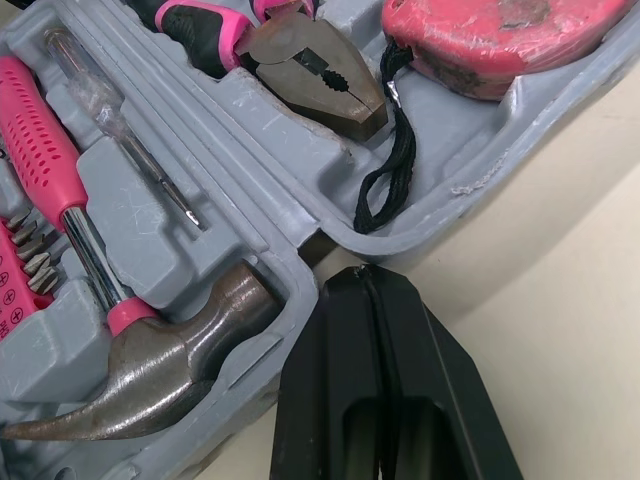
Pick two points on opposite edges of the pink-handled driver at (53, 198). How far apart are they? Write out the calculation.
Real size ≈ 1.8 cm
Edges: (36, 207), (82, 184)
Size in the image = √((82 - 36)² + (207 - 184)²) = 51 px
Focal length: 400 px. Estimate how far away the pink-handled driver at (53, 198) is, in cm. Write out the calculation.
Distance from the camera = focal length · real size / size in the image = 400 · 1.8 / 51 = 14.1 cm
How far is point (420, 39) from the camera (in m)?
0.105
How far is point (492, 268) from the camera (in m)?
0.093
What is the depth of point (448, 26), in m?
0.101
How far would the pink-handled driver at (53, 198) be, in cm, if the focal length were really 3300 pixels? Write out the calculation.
Distance from the camera = focal length · real size / size in the image = 3300 · 1.8 / 51 = 116.5 cm
